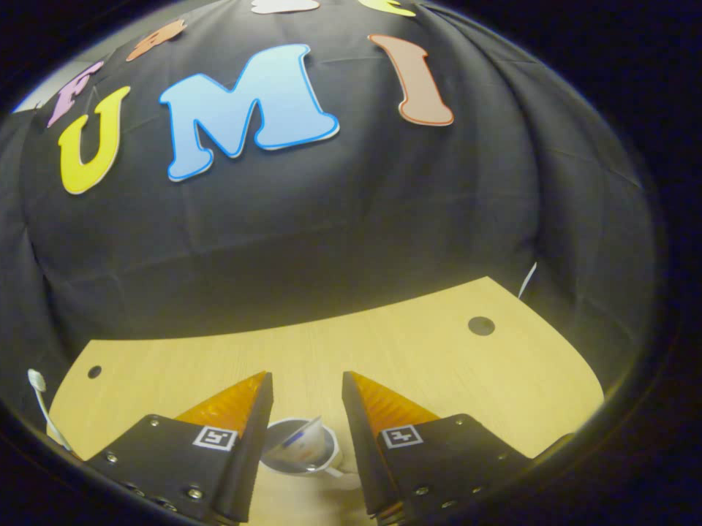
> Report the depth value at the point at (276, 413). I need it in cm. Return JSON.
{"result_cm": 24.1}
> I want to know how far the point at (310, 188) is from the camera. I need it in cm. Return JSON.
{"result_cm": 40.7}
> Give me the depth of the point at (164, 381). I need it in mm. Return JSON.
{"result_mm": 261}
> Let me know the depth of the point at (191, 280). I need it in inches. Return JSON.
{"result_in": 16.8}
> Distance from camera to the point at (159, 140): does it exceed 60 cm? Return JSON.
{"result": false}
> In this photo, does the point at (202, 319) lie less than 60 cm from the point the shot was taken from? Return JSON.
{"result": true}
